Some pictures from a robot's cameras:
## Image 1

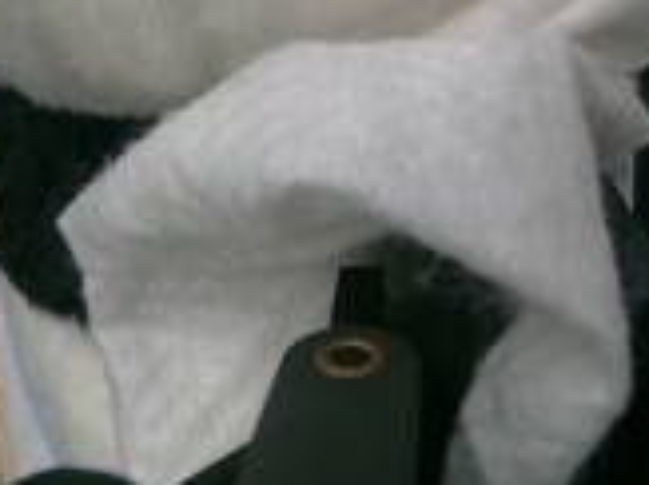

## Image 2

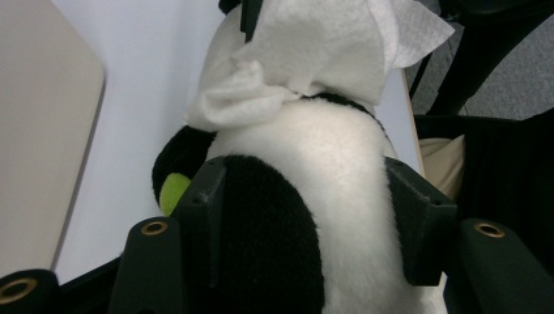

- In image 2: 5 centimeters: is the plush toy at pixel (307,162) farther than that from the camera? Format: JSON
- {"estimate": true}
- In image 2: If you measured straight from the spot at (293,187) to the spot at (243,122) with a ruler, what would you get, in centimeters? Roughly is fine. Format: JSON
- {"estimate_cm": 3}
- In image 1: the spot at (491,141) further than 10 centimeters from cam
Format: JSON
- {"estimate": false}
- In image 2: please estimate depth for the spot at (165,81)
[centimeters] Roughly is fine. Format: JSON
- {"estimate_cm": 29}
